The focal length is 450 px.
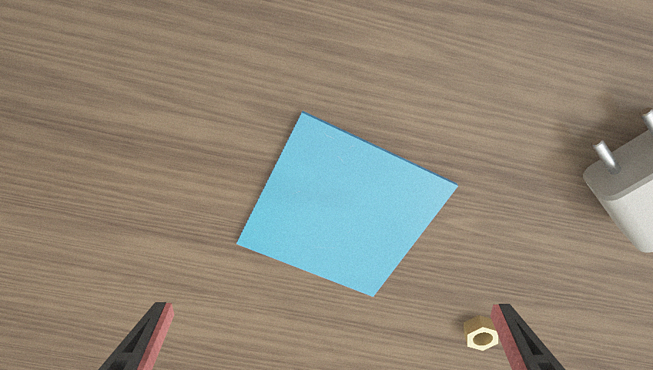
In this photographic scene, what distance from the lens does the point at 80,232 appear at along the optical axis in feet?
0.713

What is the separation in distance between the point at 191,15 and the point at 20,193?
0.395 feet

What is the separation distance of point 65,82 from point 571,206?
0.222 meters

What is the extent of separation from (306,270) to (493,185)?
0.320 feet

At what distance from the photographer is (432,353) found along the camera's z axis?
0.257m

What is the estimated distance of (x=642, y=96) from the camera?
176mm

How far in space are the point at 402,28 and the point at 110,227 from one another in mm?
161

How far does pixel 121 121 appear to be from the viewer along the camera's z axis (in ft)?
0.612

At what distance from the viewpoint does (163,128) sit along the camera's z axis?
18.8 centimetres

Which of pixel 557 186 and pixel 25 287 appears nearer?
pixel 557 186

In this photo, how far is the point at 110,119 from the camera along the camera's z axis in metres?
0.186

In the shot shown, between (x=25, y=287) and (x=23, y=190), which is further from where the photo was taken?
(x=25, y=287)

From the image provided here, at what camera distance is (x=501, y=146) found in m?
0.189

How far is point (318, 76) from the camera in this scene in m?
0.175

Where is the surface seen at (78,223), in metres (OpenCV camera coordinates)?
(-0.119, 0.018, 0.214)

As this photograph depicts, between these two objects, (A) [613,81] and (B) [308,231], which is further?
(B) [308,231]

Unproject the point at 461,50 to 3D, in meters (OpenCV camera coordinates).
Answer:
(0.051, -0.050, 0.168)
